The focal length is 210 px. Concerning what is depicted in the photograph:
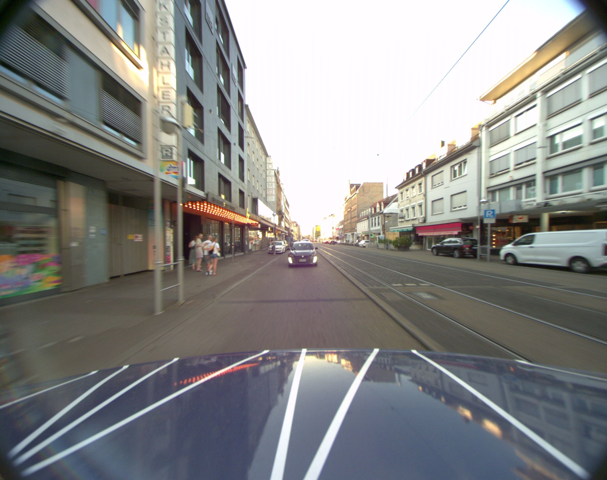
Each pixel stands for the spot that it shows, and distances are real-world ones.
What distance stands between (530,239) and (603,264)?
2928mm

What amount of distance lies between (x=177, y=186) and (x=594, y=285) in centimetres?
1405

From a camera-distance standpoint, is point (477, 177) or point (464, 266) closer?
point (464, 266)

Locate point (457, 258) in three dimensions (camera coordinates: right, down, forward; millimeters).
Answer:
(12371, 1313, 17323)

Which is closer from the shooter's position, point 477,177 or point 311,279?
point 311,279

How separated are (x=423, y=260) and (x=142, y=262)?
17.5 meters

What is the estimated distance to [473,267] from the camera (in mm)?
12469

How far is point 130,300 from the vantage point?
5.99m

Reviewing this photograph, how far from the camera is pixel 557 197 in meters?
14.2

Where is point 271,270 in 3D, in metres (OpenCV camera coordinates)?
(-1.94, 1.61, 12.23)

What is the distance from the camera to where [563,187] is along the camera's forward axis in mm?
13986

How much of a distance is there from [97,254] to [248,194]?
1901 cm

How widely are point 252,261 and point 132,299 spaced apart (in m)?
10.8

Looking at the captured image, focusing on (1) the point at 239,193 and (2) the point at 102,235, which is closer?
(2) the point at 102,235

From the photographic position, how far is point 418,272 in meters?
9.75

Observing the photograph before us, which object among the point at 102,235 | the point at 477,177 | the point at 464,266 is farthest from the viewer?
the point at 477,177

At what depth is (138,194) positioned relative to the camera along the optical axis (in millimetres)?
8858

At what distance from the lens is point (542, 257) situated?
11.0 metres

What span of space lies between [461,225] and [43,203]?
26411mm

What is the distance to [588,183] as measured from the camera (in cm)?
1265

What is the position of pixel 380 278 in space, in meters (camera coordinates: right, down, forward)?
(3.04, 1.43, 8.52)

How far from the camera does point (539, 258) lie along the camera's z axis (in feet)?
36.5

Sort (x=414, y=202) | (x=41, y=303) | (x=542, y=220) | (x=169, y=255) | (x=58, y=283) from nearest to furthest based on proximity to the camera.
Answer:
1. (x=41, y=303)
2. (x=58, y=283)
3. (x=169, y=255)
4. (x=542, y=220)
5. (x=414, y=202)
